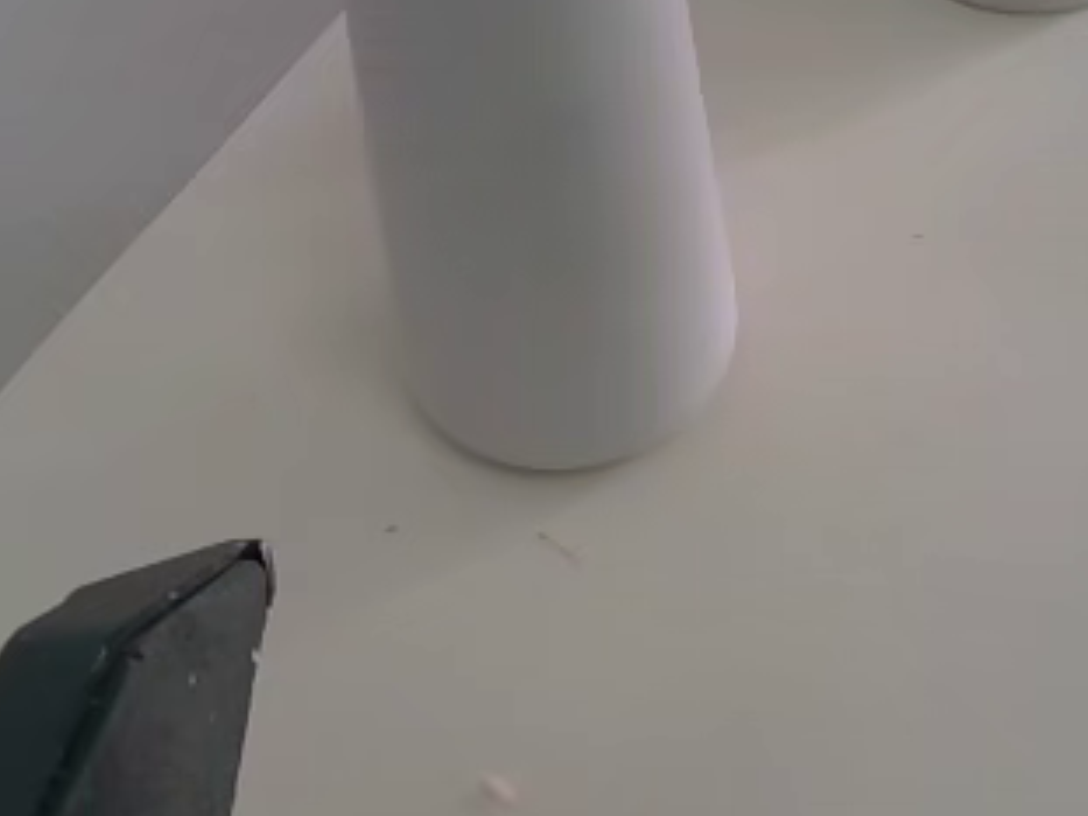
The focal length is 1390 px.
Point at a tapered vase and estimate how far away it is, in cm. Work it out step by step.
Position in the image: (537, 173)
Edge pixels: (364, 137), (699, 83)
Span in the image = sqrt((699 - 364)**2 + (137 - 83)**2) = 339 px
True span ~ 6.5 cm
Depth = focal length * true span / span in the image = 1390 * 6.5 / 339 = 26.7 cm
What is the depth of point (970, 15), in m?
0.40
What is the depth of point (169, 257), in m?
0.38
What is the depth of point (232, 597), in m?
0.09
